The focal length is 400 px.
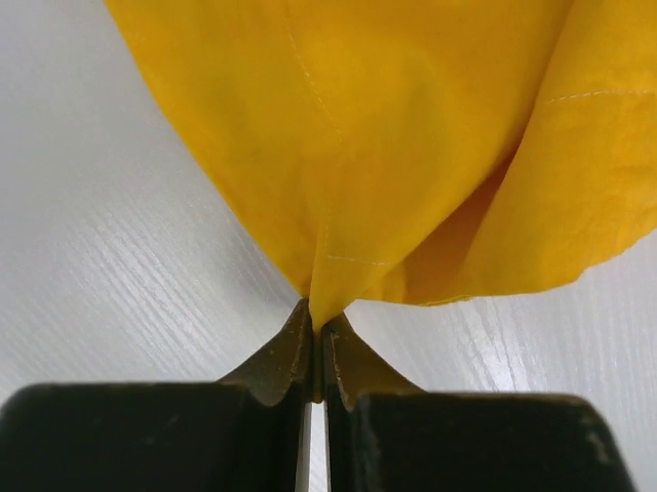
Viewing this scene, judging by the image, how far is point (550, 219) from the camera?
0.126 metres

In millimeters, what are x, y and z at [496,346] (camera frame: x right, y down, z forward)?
(68, 39, 161)

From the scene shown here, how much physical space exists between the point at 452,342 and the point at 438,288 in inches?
1.26

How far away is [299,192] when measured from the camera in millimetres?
127

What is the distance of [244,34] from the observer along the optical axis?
4.30 inches

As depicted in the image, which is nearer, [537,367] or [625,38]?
[625,38]

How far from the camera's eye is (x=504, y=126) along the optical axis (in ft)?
0.394

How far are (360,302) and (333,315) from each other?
0.027 metres

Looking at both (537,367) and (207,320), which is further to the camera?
(537,367)

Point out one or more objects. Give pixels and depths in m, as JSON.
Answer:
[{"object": "yellow cloth", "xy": [390, 134], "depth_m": 0.122}]

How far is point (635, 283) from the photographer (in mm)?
152

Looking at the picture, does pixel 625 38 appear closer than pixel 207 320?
Yes

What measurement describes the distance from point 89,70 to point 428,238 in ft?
0.364

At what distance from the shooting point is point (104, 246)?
0.130 m

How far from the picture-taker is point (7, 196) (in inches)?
4.76

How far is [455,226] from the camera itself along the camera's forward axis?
13.4 centimetres

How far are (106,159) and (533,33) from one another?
5.05 inches

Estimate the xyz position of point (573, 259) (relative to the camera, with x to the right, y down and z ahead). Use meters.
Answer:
(0.082, 0.003, 0.134)
